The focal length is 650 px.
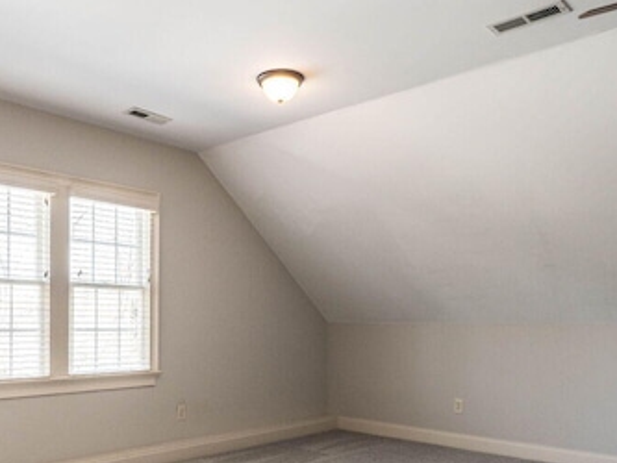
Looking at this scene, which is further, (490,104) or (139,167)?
(139,167)

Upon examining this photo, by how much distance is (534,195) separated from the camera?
4.49 m

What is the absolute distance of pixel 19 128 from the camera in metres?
4.15

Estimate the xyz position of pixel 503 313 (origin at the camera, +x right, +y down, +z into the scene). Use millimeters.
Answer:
(1615, 712, 5619)

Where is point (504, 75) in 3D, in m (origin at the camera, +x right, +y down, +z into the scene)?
(1.05, -0.84, 3.79)

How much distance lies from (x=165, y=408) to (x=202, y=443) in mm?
498

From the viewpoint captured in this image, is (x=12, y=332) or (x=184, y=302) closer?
(x=12, y=332)

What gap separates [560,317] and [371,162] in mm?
2069

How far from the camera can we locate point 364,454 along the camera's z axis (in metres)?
5.39

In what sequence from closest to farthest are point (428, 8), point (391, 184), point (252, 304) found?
1. point (428, 8)
2. point (391, 184)
3. point (252, 304)

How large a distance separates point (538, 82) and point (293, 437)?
3.84 m

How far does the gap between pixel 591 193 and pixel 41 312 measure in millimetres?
3622

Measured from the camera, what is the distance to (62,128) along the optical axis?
14.5ft

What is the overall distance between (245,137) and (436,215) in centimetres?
155

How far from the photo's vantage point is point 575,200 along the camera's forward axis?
14.4 feet

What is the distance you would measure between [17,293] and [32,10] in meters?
1.87

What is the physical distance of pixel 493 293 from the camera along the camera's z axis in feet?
17.9

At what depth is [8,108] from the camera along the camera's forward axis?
13.5 feet

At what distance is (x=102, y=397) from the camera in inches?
175

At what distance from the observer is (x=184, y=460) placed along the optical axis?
4.92 metres

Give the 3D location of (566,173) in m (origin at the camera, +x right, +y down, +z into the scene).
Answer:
(1.56, -0.34, 4.25)

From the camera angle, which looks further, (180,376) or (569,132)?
(180,376)

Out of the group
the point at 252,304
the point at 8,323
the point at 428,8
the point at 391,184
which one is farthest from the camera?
the point at 252,304
